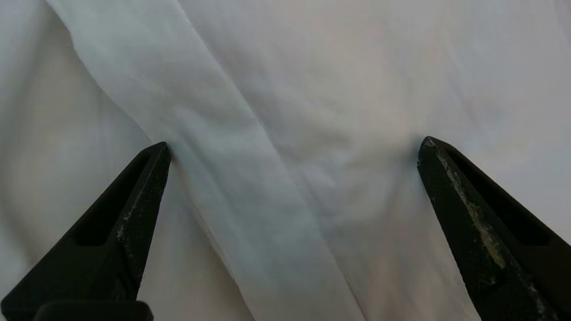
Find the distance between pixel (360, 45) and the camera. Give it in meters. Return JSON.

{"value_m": 0.135}

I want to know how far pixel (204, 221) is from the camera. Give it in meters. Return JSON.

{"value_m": 0.127}

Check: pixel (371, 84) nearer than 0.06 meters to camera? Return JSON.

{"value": false}

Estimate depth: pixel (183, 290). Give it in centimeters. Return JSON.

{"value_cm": 13.0}

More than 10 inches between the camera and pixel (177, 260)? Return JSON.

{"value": false}

